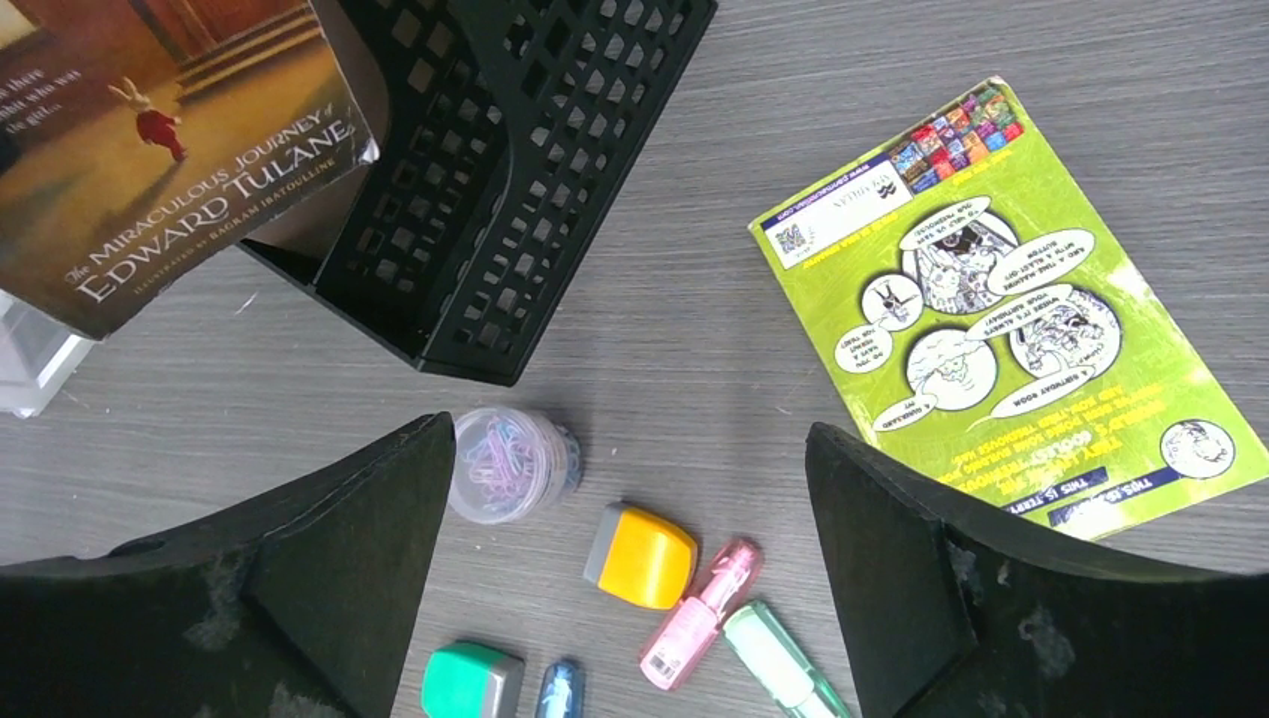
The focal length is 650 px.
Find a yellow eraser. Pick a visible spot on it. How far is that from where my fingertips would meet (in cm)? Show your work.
Where the fingertips would meet: pixel (624, 434), depth ~ 14.9 cm
Yellow eraser: pixel (641, 561), depth ~ 32.8 cm
Forward = object depth - fingertip depth = 32.8 - 14.9 = 17.9 cm
Right of the fingertips ~ 0.5 cm
Down from the fingertips ~ 8.5 cm
Distance = sqrt(forward**2 + right**2 + down**2) = sqrt(17.9**2 + 0.5**2 + 8.5**2) = 19.8 cm
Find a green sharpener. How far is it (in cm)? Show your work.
Pixel: (473, 676)
Edge pixels: (424, 679), (521, 679)
Size in pixels = 521 - 424 = 97 px
True size ~ 5.6 cm
Distance = focal length * true size / size in pixels = 650 * 5.6 / 97 = 37.5 cm
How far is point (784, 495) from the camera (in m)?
0.33
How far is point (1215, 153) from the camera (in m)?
0.29
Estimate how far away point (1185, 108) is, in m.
0.29
